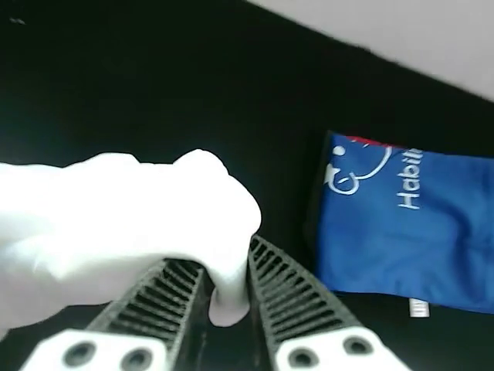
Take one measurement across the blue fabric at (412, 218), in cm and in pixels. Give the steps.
Real size: about 15.1 cm
Endpoints: (401, 295), (423, 151)
Size in pixels = sqrt((423 - 401)^2 + (295 - 151)^2) = 146 px
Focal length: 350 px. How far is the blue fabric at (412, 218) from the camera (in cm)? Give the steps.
Depth = focal length * real size / size in pixels = 350 * 15.1 / 146 = 36.2 cm
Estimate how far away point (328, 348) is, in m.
0.08
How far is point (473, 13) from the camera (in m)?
0.41
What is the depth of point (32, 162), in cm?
34.3
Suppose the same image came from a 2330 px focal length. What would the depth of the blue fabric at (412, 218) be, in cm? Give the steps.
Depth = focal length * real size / size in pixels = 2330 * 15.1 / 146 = 241.0 cm
